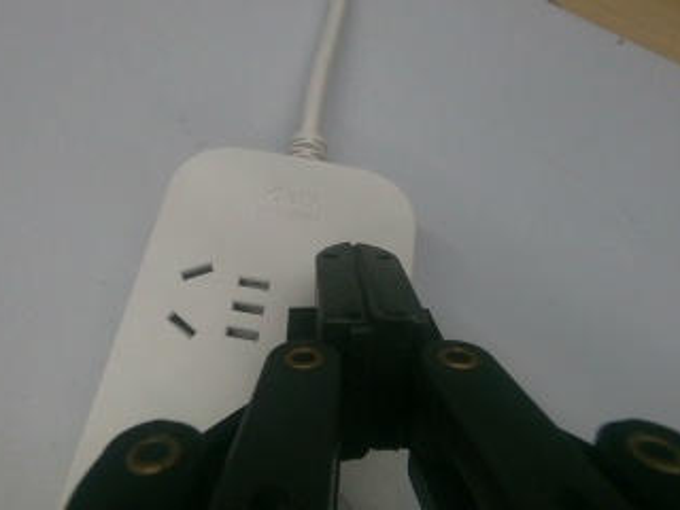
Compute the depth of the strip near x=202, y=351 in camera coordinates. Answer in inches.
Estimated at 4.0 in.

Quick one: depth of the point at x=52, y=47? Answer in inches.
It's roughly 6.8 in from the lens.

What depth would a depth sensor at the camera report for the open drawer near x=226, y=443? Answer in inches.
No open drawer in view, so I can't say.

